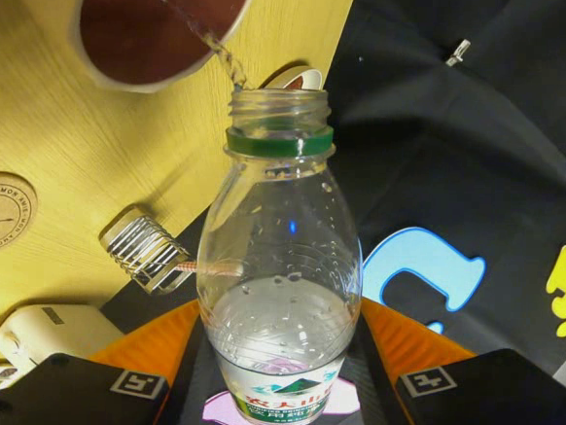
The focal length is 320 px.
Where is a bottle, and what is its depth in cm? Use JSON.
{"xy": [279, 289], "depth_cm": 9.3}
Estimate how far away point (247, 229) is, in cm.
9.5
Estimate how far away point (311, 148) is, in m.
0.092
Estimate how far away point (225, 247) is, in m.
0.097
